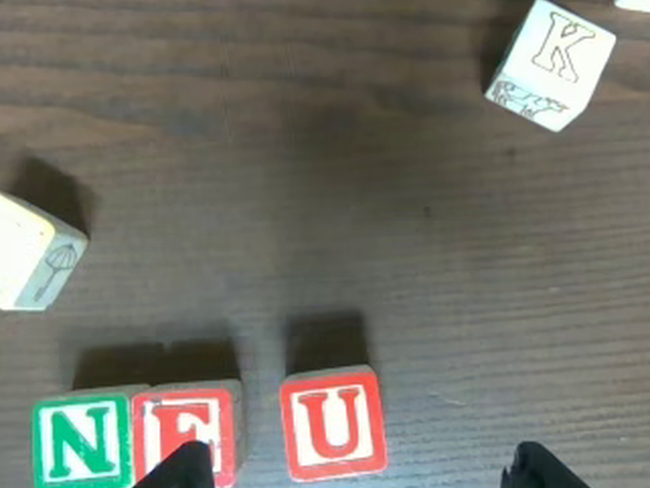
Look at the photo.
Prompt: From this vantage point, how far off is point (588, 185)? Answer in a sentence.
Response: It's 0.238 m away.

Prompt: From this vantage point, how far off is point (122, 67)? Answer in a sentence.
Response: It's 0.245 m away.

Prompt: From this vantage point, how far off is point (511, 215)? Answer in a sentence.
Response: It's 0.237 m away.

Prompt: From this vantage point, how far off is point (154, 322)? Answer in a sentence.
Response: It's 0.235 m away.

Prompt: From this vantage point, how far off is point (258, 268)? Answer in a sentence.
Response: It's 0.236 m away.

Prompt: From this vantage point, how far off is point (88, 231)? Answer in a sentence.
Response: It's 0.238 m away.

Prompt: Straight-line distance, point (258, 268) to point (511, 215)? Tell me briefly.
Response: About 0.093 m.

